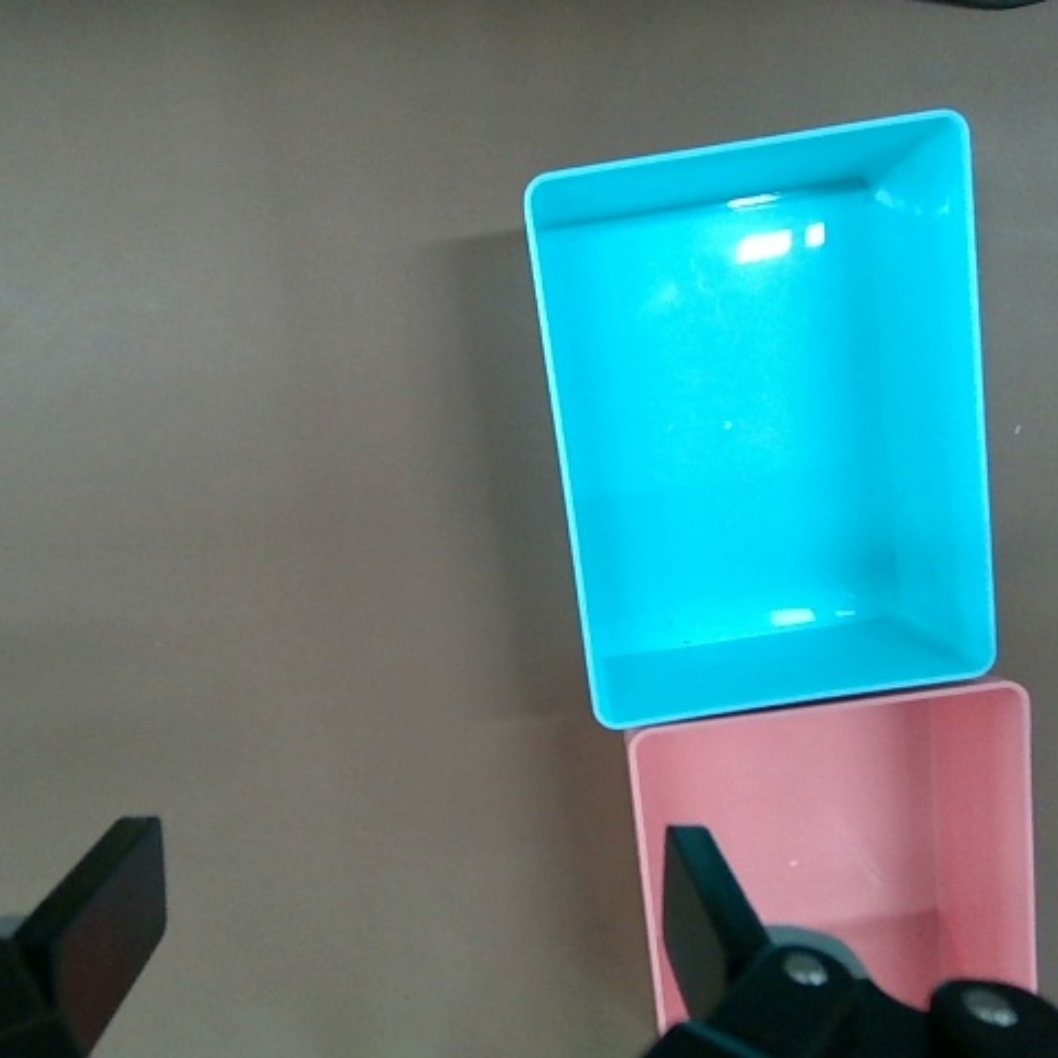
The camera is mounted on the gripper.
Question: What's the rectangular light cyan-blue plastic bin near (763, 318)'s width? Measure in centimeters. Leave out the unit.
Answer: 25.2

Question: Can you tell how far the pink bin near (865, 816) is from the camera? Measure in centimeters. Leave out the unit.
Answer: 61.0

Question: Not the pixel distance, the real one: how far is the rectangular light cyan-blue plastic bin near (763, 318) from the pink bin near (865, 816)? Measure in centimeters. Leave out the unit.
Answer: 36.1

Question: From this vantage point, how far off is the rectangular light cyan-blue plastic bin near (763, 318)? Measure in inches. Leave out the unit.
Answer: 22.2

